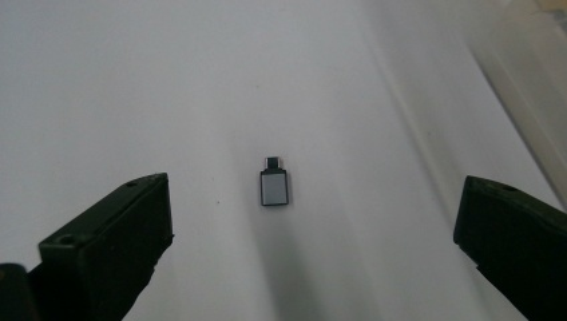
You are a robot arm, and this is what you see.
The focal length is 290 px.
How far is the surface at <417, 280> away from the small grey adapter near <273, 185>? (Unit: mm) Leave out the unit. 89
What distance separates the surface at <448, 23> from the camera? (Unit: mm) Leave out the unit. 188
